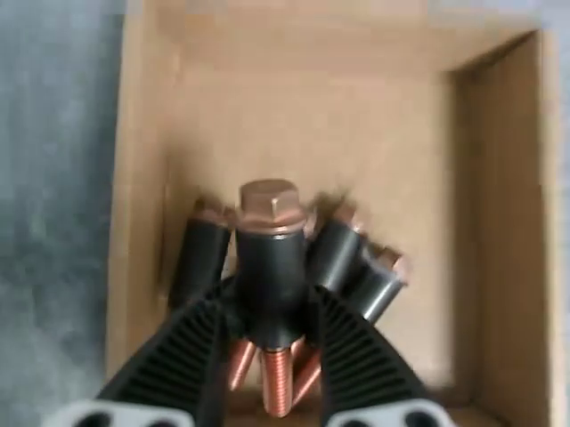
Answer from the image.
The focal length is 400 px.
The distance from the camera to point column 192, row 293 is 16 cm.
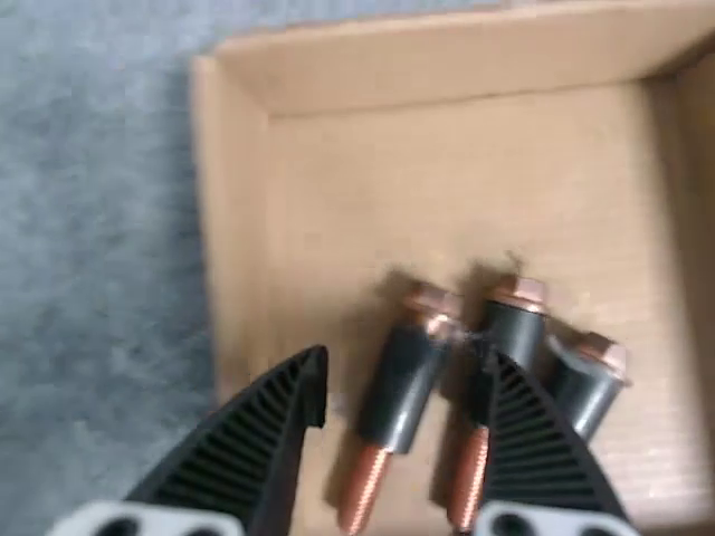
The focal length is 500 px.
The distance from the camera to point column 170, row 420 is 16 cm.
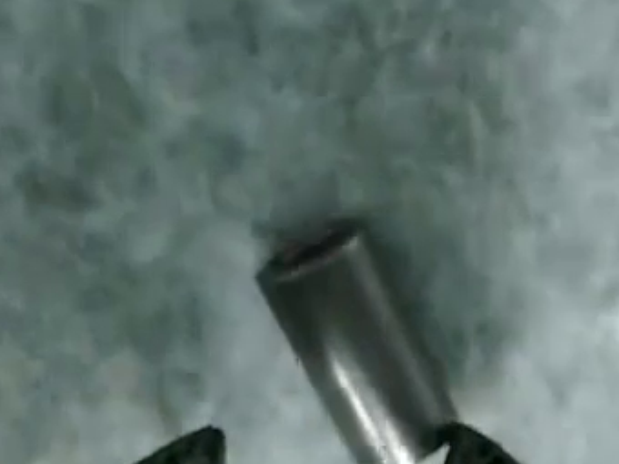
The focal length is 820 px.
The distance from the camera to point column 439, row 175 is 13 cm.
